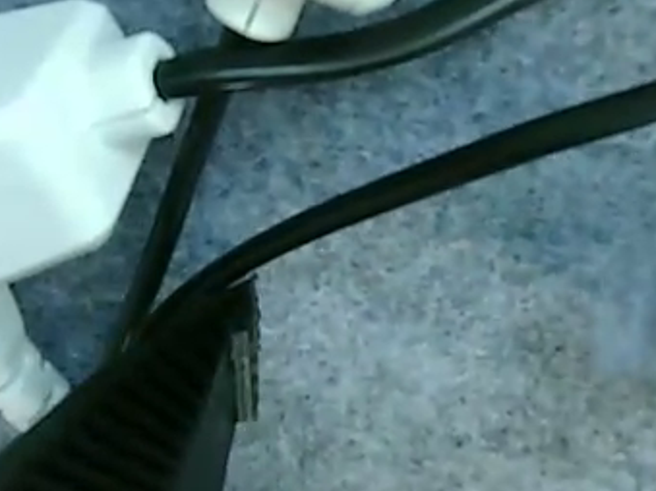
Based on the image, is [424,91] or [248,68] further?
[424,91]

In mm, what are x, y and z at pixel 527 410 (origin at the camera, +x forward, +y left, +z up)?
(148, -33, -27)

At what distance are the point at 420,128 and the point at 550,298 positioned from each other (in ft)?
0.115

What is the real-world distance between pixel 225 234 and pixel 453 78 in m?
0.043

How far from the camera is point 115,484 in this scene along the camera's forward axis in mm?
95

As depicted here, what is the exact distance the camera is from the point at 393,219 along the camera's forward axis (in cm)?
13.6

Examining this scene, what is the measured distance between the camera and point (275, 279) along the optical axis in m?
0.142

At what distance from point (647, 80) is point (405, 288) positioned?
48 millimetres

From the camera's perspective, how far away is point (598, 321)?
0.464ft

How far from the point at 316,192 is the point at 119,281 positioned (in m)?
0.036

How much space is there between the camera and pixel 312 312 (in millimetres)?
143

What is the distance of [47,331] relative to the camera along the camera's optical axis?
0.479ft

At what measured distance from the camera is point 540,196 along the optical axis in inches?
5.26

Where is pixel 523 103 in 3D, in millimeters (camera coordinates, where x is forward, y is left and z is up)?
(127, -29, 21)

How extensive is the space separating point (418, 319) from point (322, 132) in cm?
3.5

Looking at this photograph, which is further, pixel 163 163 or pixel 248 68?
pixel 163 163

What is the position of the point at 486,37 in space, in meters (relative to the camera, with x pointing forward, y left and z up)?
(0.125, -0.023, 0.030)

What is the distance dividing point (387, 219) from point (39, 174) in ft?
0.205

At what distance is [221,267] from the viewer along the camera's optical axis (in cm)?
13.0

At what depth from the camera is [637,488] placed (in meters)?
0.152
